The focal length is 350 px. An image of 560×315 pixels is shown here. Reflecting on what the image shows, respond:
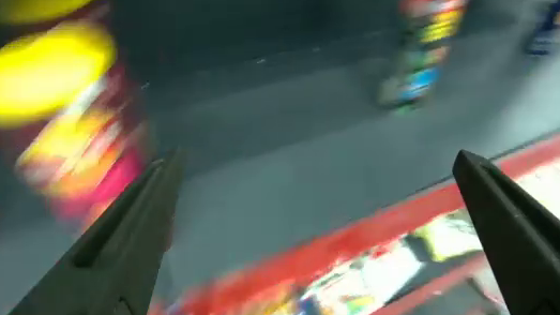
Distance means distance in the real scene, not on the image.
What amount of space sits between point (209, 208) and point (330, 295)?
17.06 inches

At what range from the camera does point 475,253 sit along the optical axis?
813 mm

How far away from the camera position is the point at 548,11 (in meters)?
0.62

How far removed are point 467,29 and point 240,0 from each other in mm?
505

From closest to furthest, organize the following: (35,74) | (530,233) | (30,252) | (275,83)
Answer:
(530,233)
(35,74)
(30,252)
(275,83)

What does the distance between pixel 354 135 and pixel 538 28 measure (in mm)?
458

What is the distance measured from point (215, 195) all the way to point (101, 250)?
0.33m

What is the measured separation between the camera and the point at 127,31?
442mm

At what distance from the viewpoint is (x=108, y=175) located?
0.829ft

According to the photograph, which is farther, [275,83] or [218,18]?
[275,83]

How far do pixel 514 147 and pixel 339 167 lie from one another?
0.25 meters

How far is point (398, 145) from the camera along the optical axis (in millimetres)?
473

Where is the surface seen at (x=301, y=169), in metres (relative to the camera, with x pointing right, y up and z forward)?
(0.028, -0.016, 0.440)

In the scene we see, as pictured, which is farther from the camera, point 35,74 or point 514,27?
point 514,27

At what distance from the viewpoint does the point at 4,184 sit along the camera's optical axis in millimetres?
422

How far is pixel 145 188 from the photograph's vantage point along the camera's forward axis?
0.333 feet

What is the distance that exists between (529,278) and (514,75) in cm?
66.3

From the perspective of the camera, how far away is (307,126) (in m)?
0.50

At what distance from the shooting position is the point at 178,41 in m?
0.47

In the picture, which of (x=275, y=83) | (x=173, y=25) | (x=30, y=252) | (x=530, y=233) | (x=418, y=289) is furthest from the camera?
(x=418, y=289)

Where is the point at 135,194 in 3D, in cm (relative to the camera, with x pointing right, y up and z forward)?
(-4.0, -1.0, 9.9)

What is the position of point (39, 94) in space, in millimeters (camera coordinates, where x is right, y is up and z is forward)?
(-134, 35, 204)

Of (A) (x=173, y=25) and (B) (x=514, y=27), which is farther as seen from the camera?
(B) (x=514, y=27)
